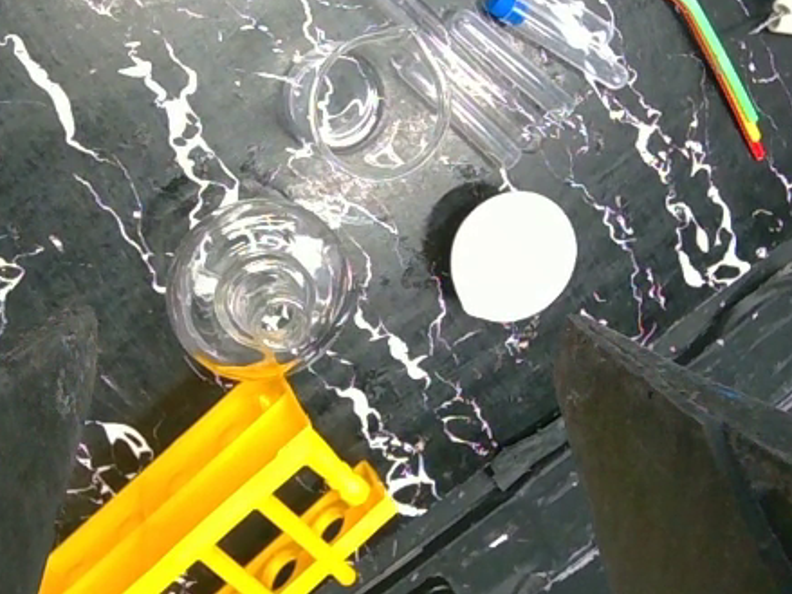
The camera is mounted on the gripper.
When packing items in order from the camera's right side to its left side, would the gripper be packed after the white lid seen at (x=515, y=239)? yes
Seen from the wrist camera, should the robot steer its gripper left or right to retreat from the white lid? left
